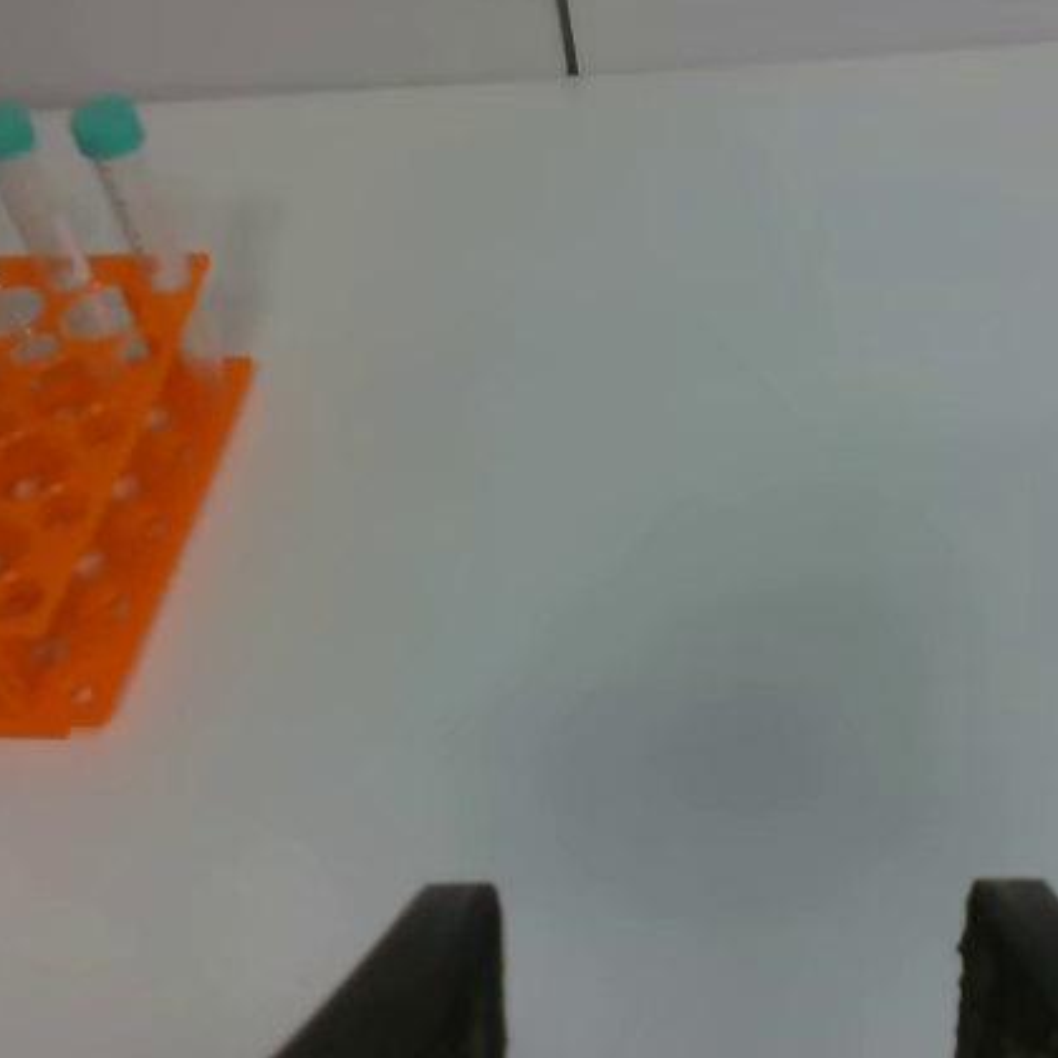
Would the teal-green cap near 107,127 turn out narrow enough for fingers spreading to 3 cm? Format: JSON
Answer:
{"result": true}
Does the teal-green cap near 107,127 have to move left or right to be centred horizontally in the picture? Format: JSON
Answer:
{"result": "right"}
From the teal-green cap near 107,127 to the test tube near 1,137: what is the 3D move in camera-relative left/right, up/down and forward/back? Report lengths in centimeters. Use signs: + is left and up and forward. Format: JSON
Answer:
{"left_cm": 3.4, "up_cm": -0.2, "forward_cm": 0.5}
